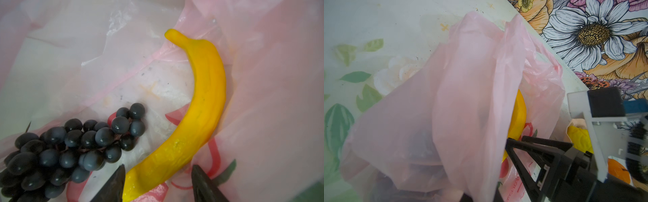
**sideways move needed to align with the yellow banana at (202, 105)? (in cm)**
3.9 cm right

**How far ahead of your fingertips is the yellow banana at (202, 105), counting only the way the gripper faces? (in cm)**
2.7 cm

**Where does the yellow banana at (202, 105) lie vertically with respect to the gripper's line of approach, according to the wrist camera? (in cm)**
4.4 cm up

